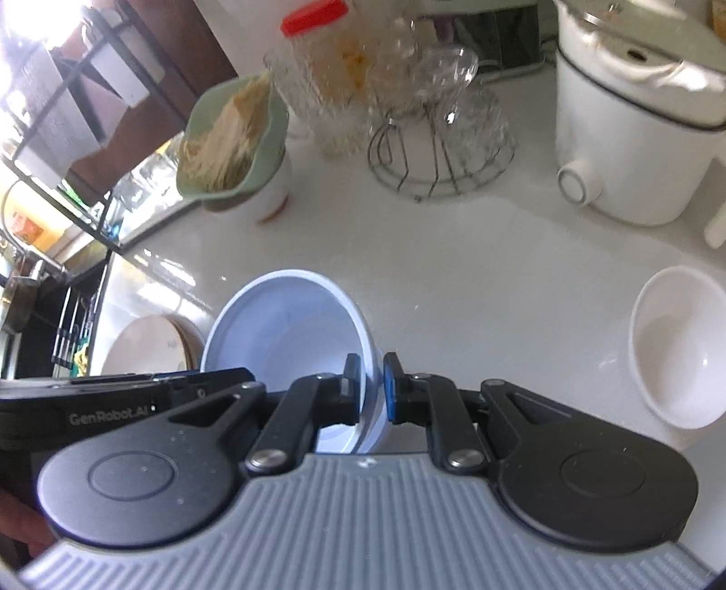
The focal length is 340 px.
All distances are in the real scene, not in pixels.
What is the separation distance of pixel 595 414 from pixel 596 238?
15.6 cm

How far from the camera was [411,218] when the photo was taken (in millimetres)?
329

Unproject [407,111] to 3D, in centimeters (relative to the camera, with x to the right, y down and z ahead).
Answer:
(5.0, -21.5, 38.7)

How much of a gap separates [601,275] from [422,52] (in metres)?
0.27

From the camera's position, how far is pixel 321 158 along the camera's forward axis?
0.42 m

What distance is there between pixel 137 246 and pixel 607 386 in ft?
2.21

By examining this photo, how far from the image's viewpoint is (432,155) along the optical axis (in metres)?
0.36

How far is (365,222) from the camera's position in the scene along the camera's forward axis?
13.58 inches

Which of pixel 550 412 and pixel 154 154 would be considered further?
pixel 154 154

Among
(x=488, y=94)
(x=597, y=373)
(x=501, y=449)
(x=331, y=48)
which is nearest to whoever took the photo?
(x=501, y=449)

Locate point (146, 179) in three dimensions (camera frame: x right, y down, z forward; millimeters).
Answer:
(-376, -173, 462)

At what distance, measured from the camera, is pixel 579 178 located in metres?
0.23

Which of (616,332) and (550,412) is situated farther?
(616,332)

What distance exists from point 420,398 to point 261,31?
517 millimetres

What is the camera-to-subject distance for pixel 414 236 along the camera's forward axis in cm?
31.8

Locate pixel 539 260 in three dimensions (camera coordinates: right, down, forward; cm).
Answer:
(14.9, -1.8, 26.6)

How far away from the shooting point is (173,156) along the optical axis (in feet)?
1.43

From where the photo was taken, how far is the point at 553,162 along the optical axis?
305mm

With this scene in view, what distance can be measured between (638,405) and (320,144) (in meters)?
0.43

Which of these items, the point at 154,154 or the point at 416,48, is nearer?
the point at 416,48

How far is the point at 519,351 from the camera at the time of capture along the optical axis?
23.9cm

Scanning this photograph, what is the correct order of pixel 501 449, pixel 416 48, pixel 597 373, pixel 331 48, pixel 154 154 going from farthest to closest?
pixel 154 154
pixel 331 48
pixel 416 48
pixel 597 373
pixel 501 449

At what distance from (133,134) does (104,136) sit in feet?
0.16
